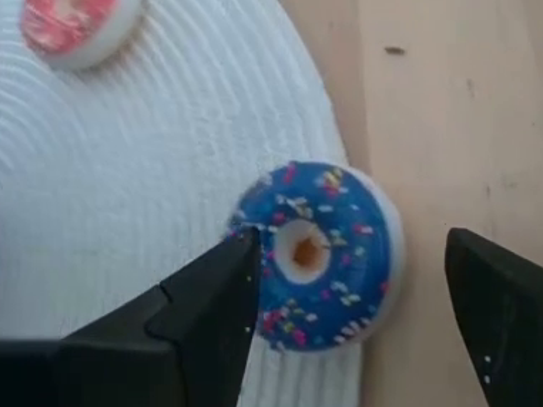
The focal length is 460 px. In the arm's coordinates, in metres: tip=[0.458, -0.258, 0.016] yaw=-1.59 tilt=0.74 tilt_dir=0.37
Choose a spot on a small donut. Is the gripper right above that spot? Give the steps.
Small donut: pixel (324, 215)
Spot straight below the gripper: (352, 262)
Gap right in the image ~ -0.006 m
Gap up in the image ~ 0.012 m
Image right, in the arm's axes = (cos(yaw), sin(yaw)) = (cos(-1.59), sin(-1.59)) = (-0.019, -1.000)
Image up, in the arm's axes = (-sin(yaw), cos(yaw)) = (1.000, -0.019)
Move = gap right * image right + gap up * image up = -0.006 * (-0.019, -1.000) + 0.012 * (1.000, -0.019) = (0.012, 0.006) m
Target = tip + move = (0.458, -0.258) + (0.012, 0.006) = (0.470, -0.252) m
Distance to move = sqrt(0.012**2 + 0.006**2) = 0.013 m
Lined up (within 0.02 m)? 0.013 < 0.02, so yes
